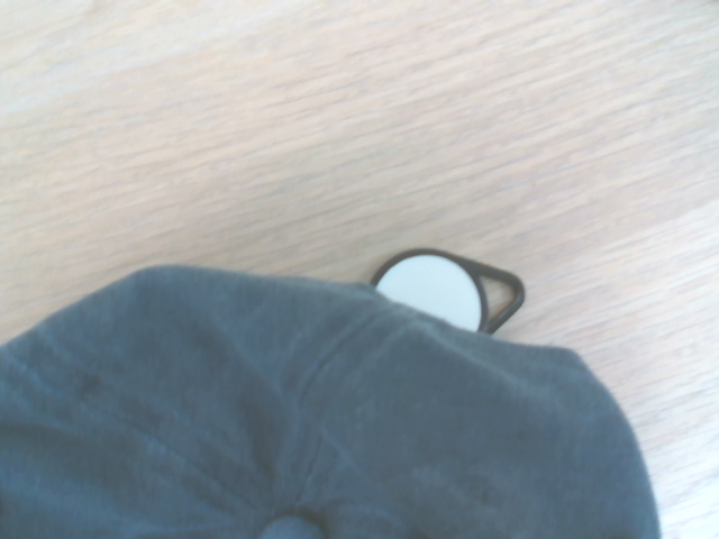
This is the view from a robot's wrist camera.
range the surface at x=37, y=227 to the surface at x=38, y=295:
0.023 m.
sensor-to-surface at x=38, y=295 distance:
0.227 m.
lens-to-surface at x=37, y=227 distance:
0.229 m.
